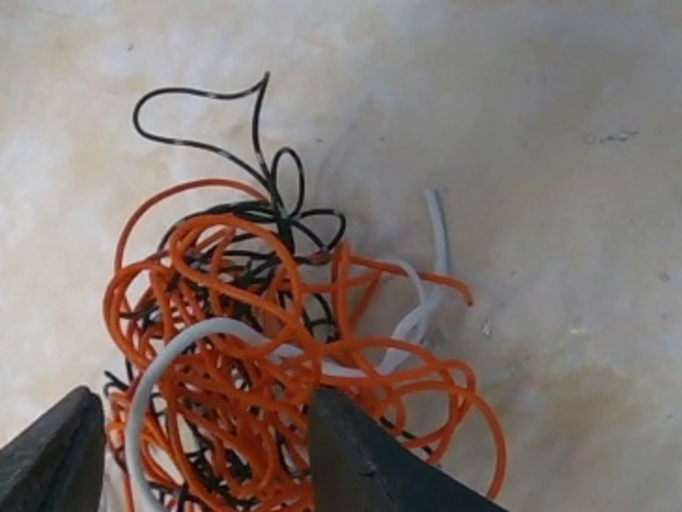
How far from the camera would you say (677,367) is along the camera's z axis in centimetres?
18.6

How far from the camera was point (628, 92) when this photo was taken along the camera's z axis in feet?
0.646

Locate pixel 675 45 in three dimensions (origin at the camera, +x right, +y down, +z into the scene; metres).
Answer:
(0.074, -0.047, 0.194)

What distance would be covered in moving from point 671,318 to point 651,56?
0.060 metres

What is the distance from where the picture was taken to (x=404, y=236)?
21.5cm

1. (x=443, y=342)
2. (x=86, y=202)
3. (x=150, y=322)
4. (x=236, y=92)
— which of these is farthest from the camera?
(x=86, y=202)

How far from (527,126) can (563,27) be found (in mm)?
25

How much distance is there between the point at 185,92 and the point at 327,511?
6.66 inches

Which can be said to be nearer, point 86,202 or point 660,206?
point 660,206

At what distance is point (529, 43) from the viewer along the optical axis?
20.8 cm

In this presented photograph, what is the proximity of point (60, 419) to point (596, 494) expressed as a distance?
12.6 cm

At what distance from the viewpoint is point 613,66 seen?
0.654 ft

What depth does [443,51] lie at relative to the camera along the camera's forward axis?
0.217 meters

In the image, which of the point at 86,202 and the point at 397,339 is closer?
the point at 397,339

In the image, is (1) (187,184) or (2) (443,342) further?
(1) (187,184)

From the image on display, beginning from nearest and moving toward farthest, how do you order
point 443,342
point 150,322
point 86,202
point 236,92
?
point 150,322 < point 443,342 < point 236,92 < point 86,202

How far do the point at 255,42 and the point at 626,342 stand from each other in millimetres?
132

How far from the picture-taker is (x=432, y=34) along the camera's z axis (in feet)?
0.718

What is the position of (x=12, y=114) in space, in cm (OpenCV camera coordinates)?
(-11.9, -5.1, 28.2)

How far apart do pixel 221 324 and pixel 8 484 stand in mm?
81

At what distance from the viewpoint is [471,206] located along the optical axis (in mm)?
209

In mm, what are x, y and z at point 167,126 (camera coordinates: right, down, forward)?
(-55, -41, 252)

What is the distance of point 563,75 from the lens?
0.204 m
